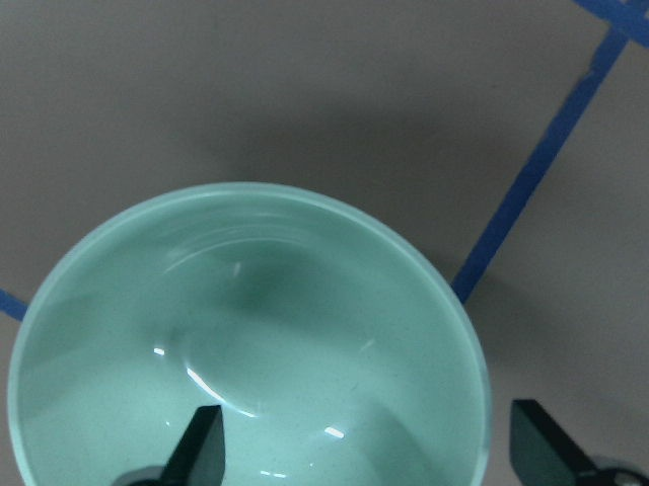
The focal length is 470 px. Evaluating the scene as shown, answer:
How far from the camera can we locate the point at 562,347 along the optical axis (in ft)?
0.690

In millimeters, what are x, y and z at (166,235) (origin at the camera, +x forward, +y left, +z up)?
(160, 55, 3)

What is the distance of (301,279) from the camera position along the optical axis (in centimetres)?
19.2

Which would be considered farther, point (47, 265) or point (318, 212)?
point (47, 265)

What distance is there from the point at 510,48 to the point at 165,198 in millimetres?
150

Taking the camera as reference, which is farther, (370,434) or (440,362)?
(370,434)

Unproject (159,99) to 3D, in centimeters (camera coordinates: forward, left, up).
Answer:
(19.6, 7.0, 6.1)

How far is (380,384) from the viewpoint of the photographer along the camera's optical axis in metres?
0.192

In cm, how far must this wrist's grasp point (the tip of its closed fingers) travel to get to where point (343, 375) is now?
3.9

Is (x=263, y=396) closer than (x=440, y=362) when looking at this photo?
No

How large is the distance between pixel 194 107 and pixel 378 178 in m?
0.083

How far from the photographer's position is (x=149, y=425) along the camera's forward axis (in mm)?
185

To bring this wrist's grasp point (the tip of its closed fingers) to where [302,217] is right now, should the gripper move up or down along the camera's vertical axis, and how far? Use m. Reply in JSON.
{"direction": "up", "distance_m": 0.067}

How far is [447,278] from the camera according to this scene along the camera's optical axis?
207mm

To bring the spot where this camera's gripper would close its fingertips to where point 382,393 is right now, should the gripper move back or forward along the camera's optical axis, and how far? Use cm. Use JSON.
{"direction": "forward", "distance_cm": 3.1}

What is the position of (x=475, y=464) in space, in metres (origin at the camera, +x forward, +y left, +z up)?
(0.144, -0.045, -0.067)

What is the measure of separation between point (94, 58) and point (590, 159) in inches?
8.29

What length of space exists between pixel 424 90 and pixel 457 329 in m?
0.102

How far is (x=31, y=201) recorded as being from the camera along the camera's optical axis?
7.98 inches

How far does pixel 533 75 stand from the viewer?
193 millimetres

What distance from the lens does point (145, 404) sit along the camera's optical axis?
0.186m

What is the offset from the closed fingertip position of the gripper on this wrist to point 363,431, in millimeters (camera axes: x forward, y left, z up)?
(34, -3, -20)

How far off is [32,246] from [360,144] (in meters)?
0.150

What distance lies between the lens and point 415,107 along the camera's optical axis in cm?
19.5

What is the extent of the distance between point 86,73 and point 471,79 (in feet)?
0.521
